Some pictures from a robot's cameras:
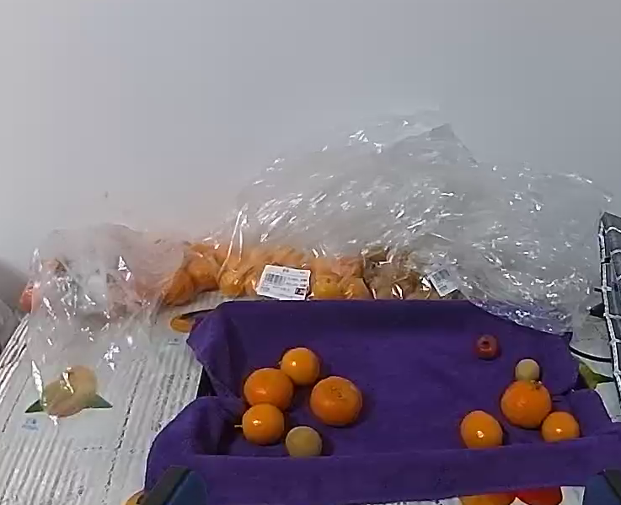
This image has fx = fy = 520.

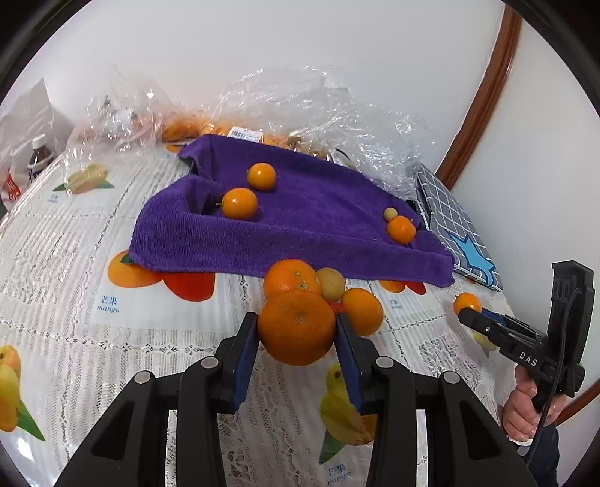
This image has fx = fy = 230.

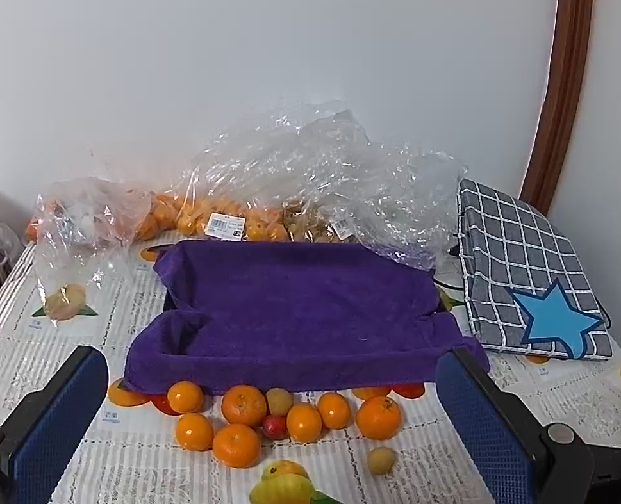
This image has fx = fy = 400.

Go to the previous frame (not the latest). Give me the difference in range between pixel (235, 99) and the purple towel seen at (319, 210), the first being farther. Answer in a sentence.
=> Pixel (235, 99) is farther by 53mm.
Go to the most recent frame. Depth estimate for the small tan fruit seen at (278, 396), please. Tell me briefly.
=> Estimated at 350mm.
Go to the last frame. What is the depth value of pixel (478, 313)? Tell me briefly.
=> Roughly 478mm from the viewpoint.
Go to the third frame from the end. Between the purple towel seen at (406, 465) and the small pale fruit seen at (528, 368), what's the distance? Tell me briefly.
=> Roughly 175mm in a straight line.
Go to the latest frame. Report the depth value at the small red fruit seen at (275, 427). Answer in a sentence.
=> I'd say 325mm.
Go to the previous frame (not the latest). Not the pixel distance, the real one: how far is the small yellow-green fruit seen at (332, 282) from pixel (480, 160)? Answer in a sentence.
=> The distance is about 738mm.
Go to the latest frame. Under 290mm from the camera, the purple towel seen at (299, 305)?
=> no
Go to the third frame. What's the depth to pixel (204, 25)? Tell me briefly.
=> About 515mm from the camera.
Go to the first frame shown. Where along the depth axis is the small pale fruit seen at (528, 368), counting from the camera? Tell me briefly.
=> 433mm or so.
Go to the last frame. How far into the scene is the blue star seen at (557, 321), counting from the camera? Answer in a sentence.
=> It's roughly 474mm from the lens.
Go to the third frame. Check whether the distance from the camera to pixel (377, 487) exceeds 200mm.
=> yes
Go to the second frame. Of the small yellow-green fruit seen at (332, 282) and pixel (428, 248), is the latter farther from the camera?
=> yes
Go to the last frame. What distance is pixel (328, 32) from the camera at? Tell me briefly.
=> About 558mm.
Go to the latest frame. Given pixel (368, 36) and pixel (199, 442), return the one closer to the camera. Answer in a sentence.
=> Pixel (199, 442) is closest.
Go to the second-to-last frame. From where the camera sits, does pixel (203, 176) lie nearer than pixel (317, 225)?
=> yes
